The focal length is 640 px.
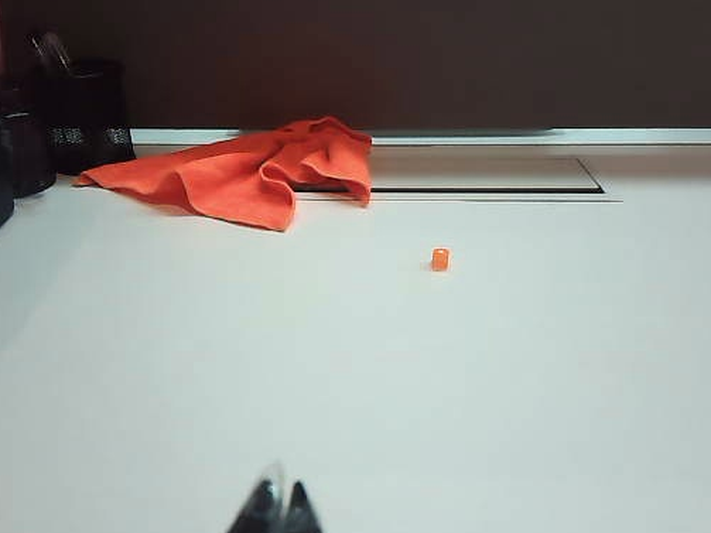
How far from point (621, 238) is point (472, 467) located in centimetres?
28.2

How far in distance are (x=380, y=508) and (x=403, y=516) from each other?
0.011m

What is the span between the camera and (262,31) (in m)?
0.645

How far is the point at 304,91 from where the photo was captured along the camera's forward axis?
2.221 ft

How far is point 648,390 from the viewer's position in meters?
0.356

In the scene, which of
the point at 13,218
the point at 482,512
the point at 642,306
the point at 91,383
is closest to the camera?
the point at 482,512

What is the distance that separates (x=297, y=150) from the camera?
0.634 m

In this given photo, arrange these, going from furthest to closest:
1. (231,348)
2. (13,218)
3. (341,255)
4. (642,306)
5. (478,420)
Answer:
(13,218)
(341,255)
(642,306)
(231,348)
(478,420)

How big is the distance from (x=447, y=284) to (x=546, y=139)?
0.331 metres

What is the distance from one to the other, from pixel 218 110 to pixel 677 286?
47.9cm

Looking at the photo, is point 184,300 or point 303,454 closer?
point 303,454

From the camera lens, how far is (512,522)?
28.2 centimetres

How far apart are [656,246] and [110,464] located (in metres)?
0.413

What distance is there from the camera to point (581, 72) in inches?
25.89

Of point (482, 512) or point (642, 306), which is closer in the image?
point (482, 512)

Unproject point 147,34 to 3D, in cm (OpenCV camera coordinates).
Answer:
(-21.3, -23.8, 65.0)

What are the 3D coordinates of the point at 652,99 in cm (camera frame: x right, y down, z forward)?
(30.7, -17.3, 67.1)

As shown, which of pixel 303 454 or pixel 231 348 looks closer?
pixel 303 454

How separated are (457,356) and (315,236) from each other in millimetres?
183

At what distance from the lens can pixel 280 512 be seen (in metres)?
0.285

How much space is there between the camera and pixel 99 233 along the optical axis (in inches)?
20.62

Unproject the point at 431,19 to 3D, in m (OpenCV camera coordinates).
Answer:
(0.076, -0.246, 0.634)

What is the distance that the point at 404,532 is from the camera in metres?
0.277
